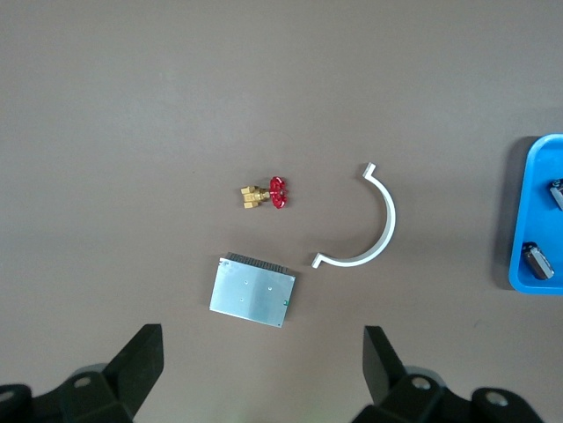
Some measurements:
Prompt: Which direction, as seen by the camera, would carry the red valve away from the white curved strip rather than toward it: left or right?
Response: left

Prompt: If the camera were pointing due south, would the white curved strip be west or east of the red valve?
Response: west

